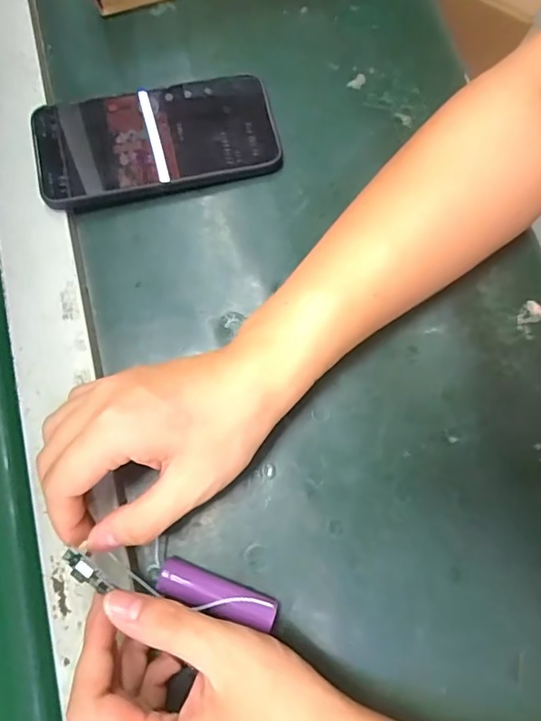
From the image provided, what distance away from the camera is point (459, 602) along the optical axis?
308mm

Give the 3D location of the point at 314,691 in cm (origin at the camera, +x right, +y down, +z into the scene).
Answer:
(2.0, 15.0, 24.9)

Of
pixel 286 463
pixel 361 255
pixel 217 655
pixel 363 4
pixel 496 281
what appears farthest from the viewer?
pixel 363 4

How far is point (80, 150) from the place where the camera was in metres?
0.345

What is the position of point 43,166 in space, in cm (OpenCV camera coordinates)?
(-15.2, -13.0, 34.4)

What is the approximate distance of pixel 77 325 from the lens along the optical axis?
0.333 metres

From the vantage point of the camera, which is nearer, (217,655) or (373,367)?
(217,655)

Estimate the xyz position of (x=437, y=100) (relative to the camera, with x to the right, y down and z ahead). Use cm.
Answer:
(11.9, -18.6, 37.8)

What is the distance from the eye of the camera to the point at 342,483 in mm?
320

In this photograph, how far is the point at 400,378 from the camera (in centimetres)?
33.6

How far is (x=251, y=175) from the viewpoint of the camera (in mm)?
359

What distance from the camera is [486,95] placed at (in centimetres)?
29.7

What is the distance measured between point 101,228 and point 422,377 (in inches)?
9.03

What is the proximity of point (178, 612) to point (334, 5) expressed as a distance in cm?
42.1

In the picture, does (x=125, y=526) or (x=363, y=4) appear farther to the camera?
(x=363, y=4)

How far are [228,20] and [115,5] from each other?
0.277ft

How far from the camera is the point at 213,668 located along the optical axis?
0.241 metres

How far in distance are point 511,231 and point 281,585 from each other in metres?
0.248

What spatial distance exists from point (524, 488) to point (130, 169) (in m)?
0.317

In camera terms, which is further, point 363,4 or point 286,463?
point 363,4

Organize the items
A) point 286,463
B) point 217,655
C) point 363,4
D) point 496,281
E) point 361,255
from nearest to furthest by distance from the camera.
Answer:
1. point 217,655
2. point 361,255
3. point 286,463
4. point 496,281
5. point 363,4

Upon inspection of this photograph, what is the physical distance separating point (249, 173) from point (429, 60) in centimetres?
16.0

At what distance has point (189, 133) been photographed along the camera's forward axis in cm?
35.7
